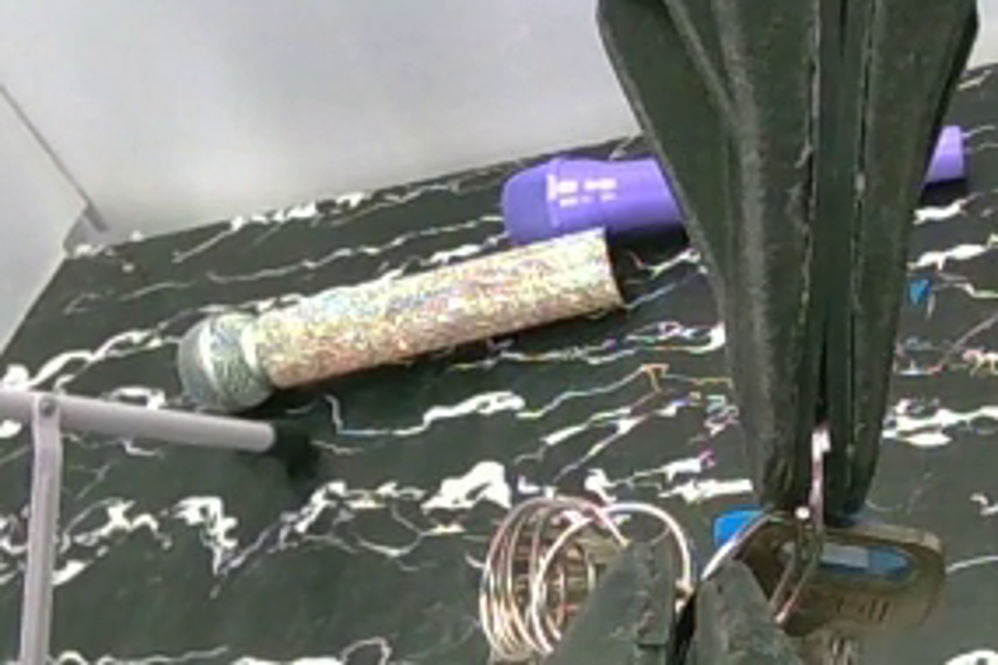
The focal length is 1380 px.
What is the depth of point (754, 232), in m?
0.139
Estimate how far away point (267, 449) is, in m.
0.654
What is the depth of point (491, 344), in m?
0.689
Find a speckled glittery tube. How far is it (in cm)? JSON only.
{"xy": [358, 327], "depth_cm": 67.7}
